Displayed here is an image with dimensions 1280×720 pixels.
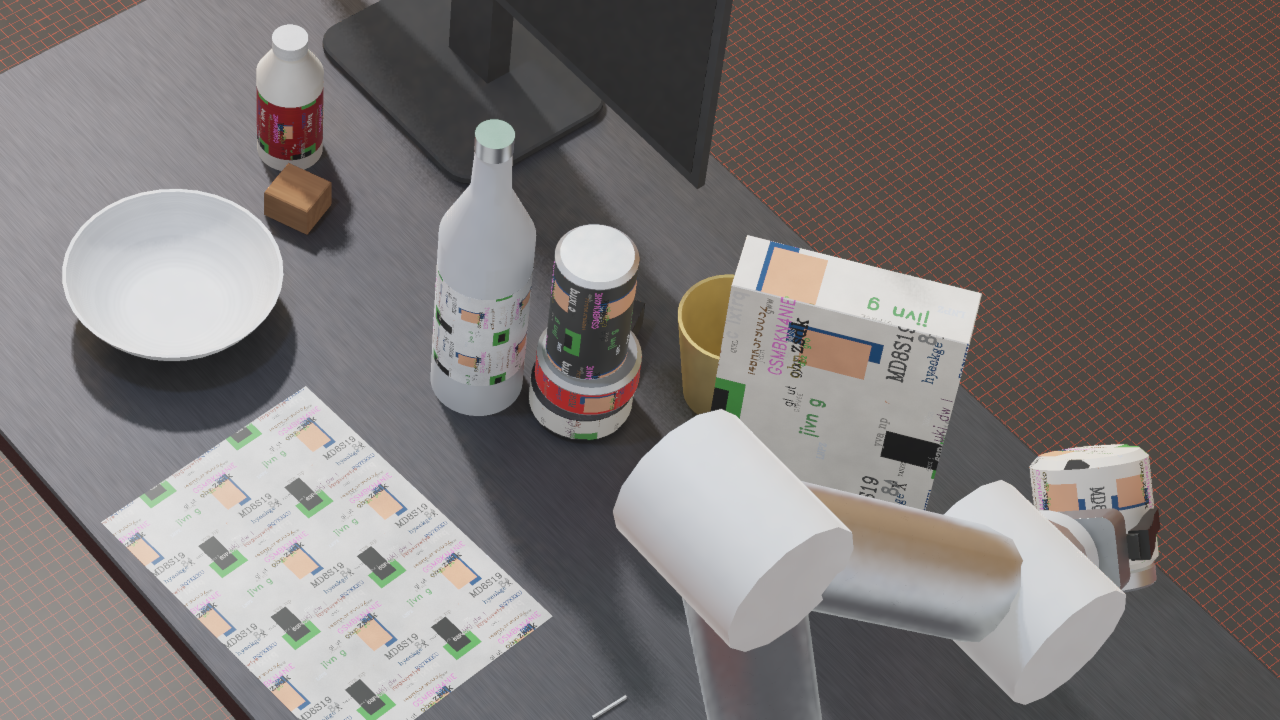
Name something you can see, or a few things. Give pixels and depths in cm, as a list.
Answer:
- can (591, 301): 253.0 cm
- bottle (289, 101): 274.5 cm

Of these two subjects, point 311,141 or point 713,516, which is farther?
point 311,141

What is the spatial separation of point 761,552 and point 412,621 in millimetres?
701

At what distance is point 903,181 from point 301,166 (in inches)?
44.05

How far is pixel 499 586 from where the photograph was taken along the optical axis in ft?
8.423

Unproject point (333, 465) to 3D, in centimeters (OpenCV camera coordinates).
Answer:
(-24.6, 8.5, 262.6)

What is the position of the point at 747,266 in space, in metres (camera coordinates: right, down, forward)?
(0.080, -0.069, 2.418)

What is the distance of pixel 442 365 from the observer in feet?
8.656

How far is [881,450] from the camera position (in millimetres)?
2509

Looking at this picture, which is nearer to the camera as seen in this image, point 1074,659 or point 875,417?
point 1074,659

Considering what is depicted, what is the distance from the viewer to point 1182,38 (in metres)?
3.943

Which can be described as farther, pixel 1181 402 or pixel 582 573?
pixel 1181 402

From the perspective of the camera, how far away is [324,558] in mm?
2570

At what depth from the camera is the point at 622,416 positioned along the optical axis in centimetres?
265.9

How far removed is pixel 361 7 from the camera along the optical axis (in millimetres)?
2943

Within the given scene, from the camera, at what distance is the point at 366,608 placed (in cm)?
254.4

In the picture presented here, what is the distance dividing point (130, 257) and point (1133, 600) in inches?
34.37

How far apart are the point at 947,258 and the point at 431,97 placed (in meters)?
0.987
